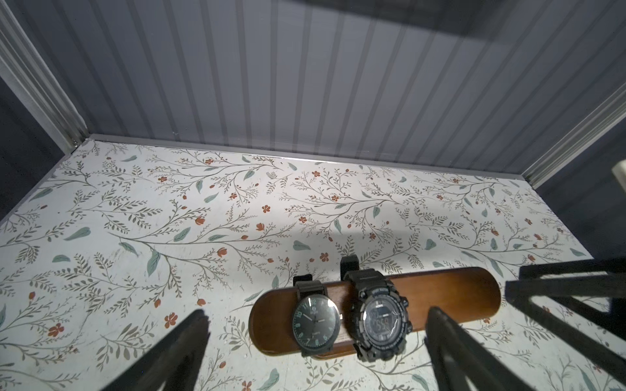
The fingertips would come level with the analog watch at x=316, y=322 after a forward move of 48mm.
The camera sees the digital watch at x=382, y=322 at a depth of 173mm.
To center the digital watch at x=382, y=322 on the tool axis, the gripper moves 55mm right and 73mm down.
